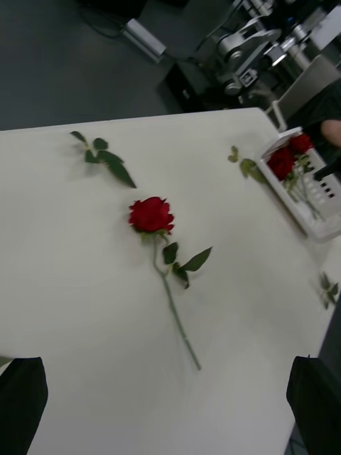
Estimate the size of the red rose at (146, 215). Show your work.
True span ~ 7.9 cm
Edge pixels: (130, 215), (172, 215)
Span in the image = 172 - 130 = 42 px
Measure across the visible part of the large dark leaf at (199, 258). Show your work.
True span ~ 6.2 cm
Edge pixels: (187, 270), (211, 249)
Span in the image = sqrt((211 - 187)**2 + (270 - 249)**2) = 32 px
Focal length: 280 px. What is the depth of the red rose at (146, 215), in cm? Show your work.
Distance from the camera = focal length * true span / span in the image = 280 * 7.9 / 42 = 52.7 cm
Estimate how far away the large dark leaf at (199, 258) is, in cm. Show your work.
Distance from the camera = focal length * true span / span in the image = 280 * 6.2 / 32 = 54.2 cm
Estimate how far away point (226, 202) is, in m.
0.739
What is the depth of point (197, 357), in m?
0.473
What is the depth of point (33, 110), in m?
1.473
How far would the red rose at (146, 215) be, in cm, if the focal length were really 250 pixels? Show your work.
Distance from the camera = focal length * true span / span in the image = 250 * 7.9 / 42 = 47.0 cm
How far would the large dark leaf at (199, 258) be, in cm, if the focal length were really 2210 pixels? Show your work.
Distance from the camera = focal length * true span / span in the image = 2210 * 6.2 / 32 = 428.2 cm
